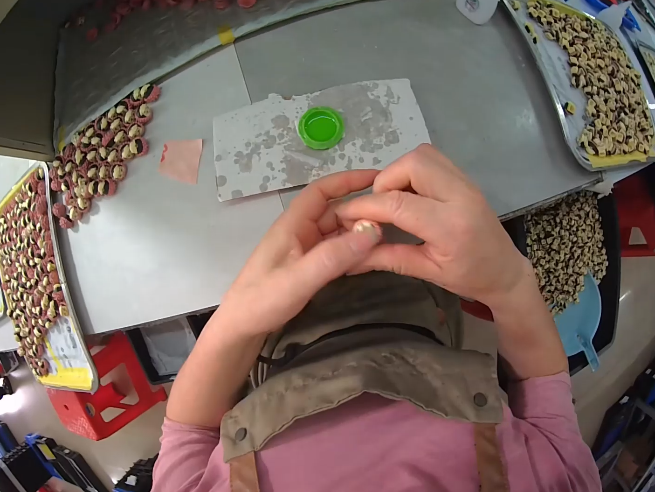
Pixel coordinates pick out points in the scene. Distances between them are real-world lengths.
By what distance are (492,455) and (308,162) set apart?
274mm

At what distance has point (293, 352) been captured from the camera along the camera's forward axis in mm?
358

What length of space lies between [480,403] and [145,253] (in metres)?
0.350

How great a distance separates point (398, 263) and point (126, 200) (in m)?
0.289

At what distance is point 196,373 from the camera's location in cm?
22.7

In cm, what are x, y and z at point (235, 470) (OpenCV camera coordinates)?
(-6.5, 17.0, 15.8)

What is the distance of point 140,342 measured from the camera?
0.720m

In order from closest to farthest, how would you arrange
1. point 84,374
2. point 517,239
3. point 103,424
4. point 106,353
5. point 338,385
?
point 338,385
point 84,374
point 517,239
point 103,424
point 106,353

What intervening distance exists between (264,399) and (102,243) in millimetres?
263

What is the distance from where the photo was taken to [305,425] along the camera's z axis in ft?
0.622

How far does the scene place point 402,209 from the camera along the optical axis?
0.538 feet

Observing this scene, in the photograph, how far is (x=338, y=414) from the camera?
0.194 m

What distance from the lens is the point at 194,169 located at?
0.838 ft

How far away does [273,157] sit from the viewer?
238 millimetres

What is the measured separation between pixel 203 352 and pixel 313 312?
182 millimetres

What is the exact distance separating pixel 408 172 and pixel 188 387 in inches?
10.58

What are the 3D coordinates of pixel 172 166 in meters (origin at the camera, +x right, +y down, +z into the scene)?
(-0.159, -0.083, 0.257)

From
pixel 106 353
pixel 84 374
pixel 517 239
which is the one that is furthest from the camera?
pixel 106 353

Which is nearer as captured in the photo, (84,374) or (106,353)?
(84,374)

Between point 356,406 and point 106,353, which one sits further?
point 106,353

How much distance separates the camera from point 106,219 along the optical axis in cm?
26.6

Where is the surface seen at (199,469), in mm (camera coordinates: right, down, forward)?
(-115, 214, 190)

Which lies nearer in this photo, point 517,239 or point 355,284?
point 355,284
